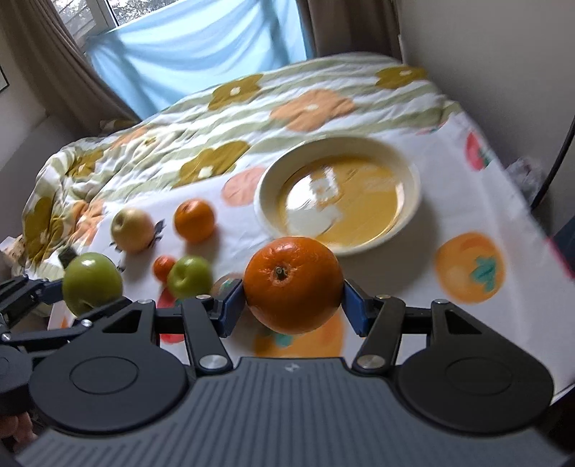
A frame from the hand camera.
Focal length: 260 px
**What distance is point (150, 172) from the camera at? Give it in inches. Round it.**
36

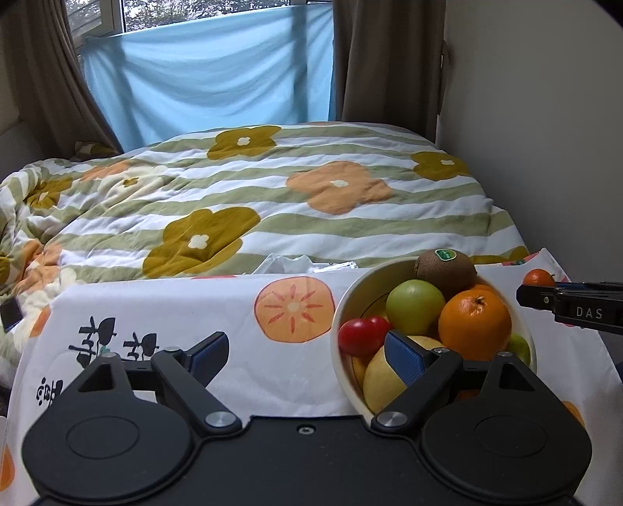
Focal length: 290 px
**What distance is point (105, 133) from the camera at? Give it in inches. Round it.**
46

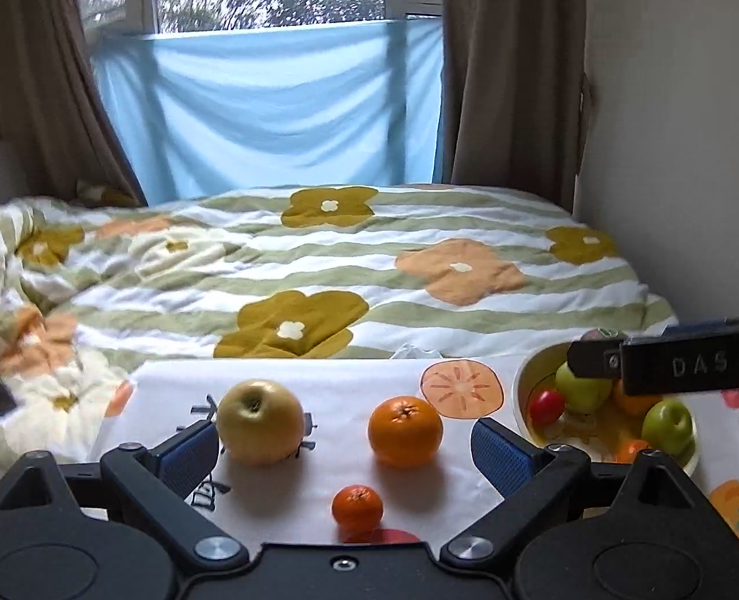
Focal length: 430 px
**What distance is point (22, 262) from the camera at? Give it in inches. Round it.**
34

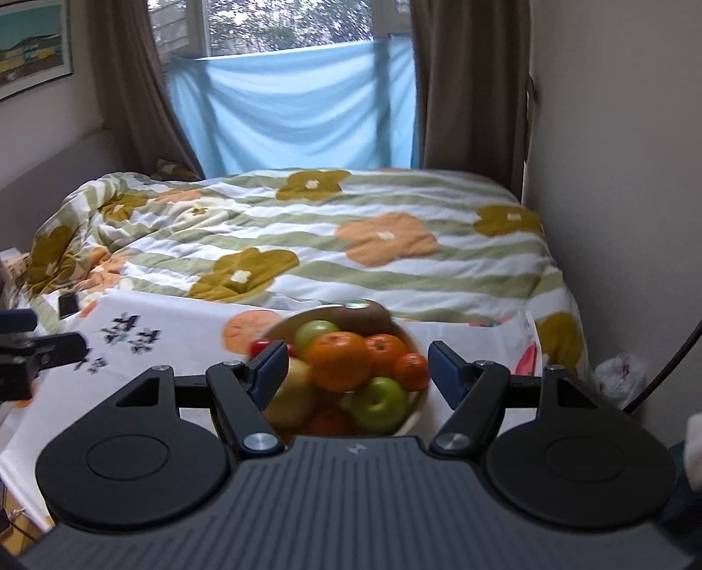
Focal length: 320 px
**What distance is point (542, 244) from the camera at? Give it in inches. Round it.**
31

